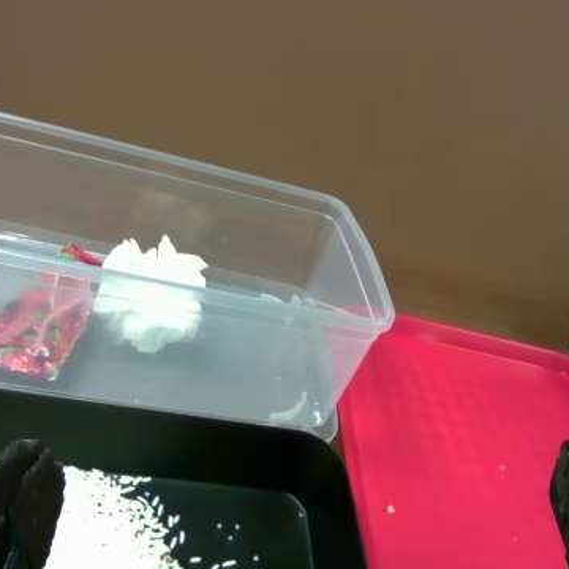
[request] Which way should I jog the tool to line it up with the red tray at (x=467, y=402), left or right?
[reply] right
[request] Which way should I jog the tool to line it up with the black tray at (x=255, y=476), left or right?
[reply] left
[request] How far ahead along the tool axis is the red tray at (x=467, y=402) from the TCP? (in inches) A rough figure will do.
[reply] 10 in
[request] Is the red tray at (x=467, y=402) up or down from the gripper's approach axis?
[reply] down
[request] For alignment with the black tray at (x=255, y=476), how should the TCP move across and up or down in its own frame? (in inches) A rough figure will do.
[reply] 1 in left and 6 in down
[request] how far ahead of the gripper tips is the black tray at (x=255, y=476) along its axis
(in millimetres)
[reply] 140 mm
